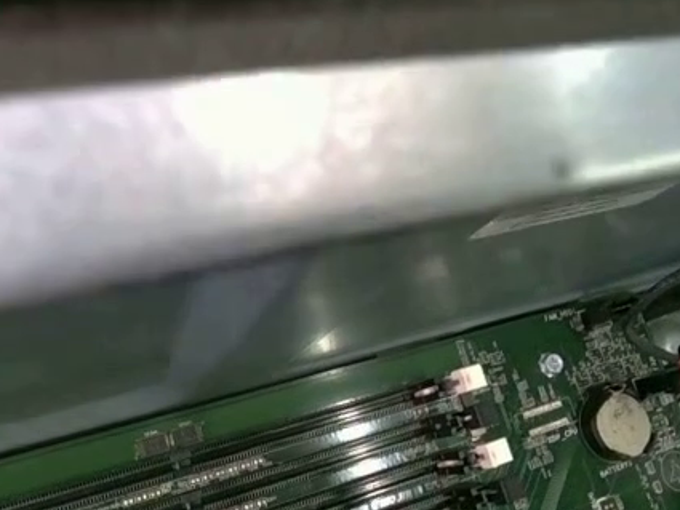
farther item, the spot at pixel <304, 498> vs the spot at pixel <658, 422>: spot at pixel <658, 422>
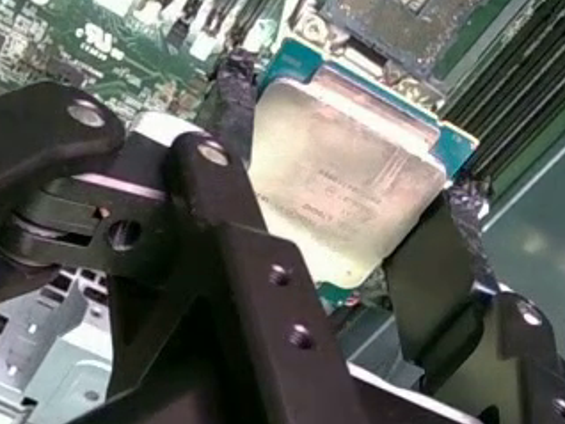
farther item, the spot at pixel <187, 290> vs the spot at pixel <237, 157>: spot at pixel <237, 157>
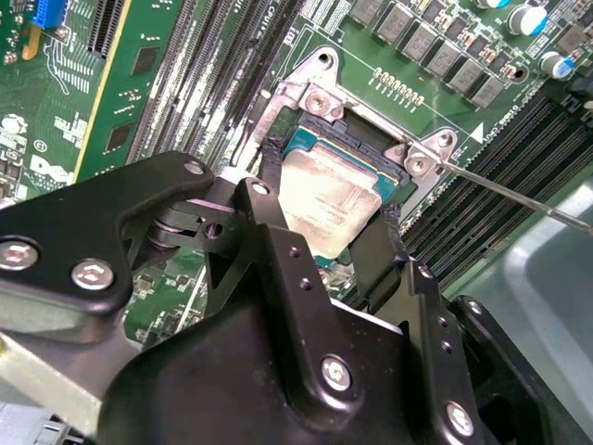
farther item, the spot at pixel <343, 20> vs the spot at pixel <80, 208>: spot at pixel <343, 20>
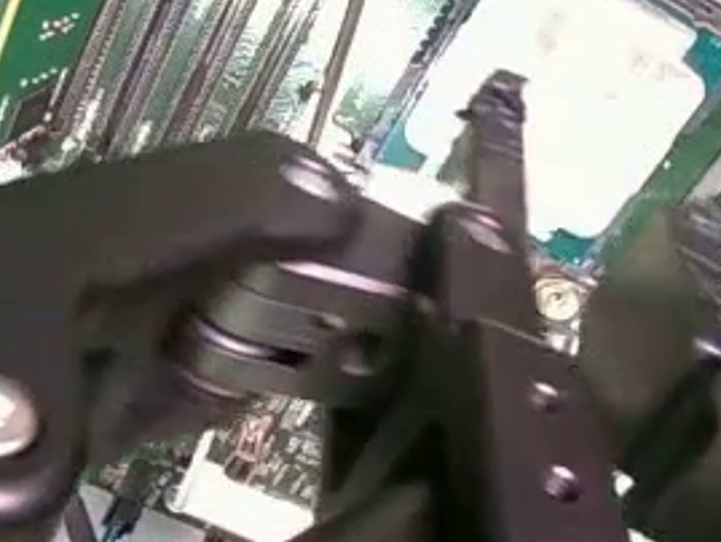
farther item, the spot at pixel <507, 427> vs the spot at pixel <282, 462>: spot at pixel <282, 462>
